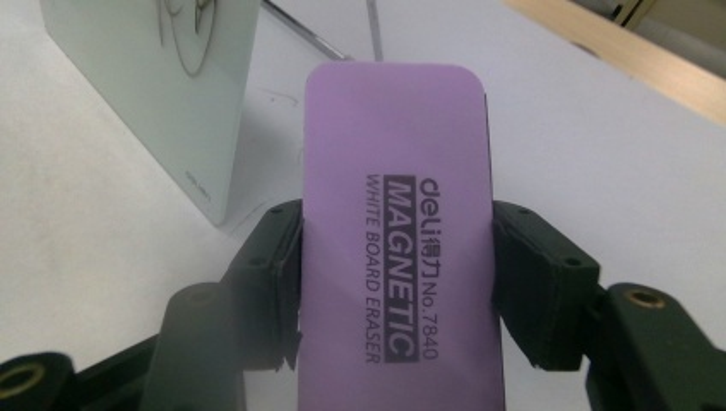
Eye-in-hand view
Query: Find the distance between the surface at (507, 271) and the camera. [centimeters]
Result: Approximately 7.9 cm.
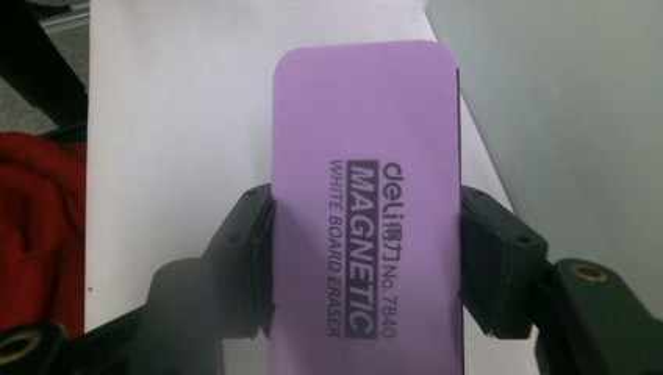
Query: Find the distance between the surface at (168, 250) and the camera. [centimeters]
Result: Approximately 15.0 cm.
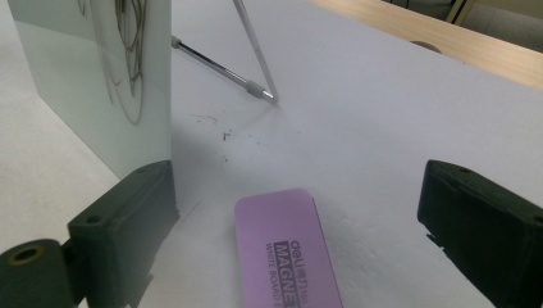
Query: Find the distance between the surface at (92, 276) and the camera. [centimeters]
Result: Approximately 6.1 cm.
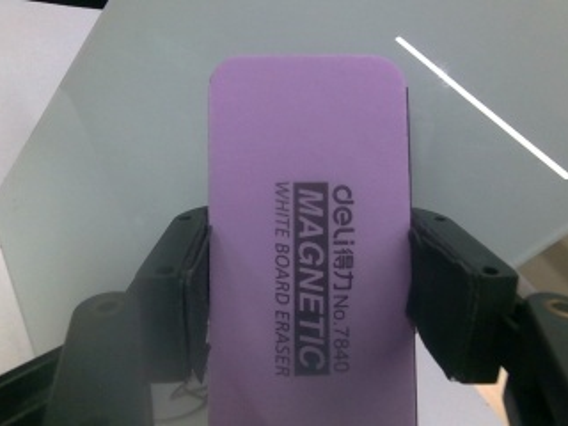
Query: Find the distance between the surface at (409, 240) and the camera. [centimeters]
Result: Approximately 8.4 cm.
